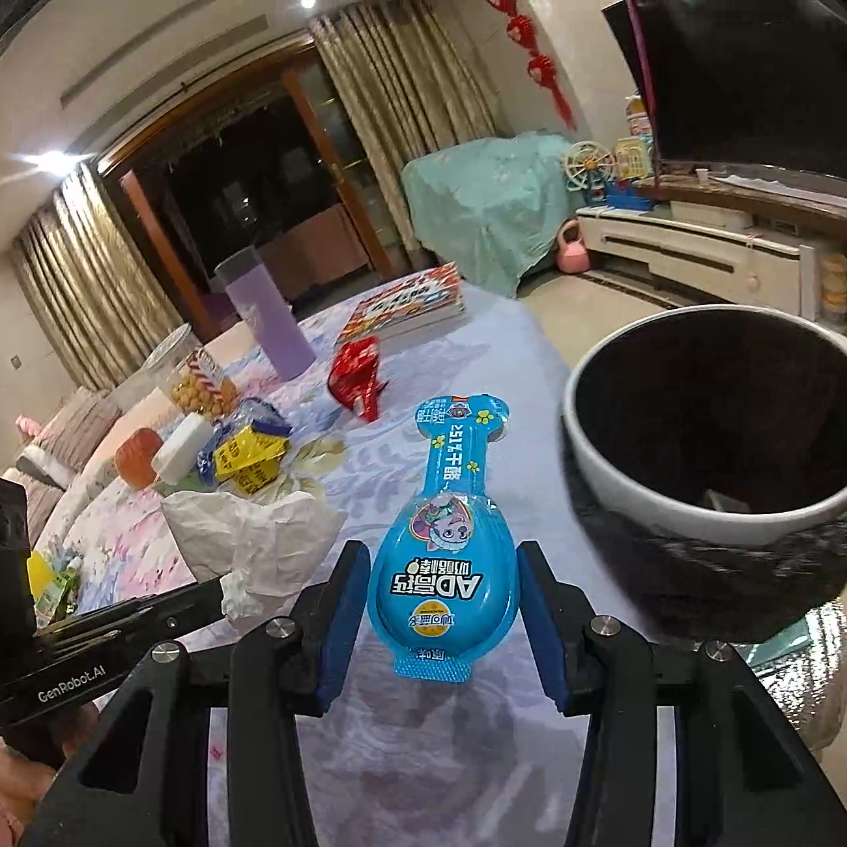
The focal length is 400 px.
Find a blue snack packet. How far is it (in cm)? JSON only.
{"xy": [446, 584], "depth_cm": 10.1}
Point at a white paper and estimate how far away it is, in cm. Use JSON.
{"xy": [265, 551], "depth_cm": 15.1}
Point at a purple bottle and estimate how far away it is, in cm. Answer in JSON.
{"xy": [243, 275], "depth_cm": 44.7}
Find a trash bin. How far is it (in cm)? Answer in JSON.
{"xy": [728, 433], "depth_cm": 26.5}
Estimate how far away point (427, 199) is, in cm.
199.1
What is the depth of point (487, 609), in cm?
9.8
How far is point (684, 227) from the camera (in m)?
1.004
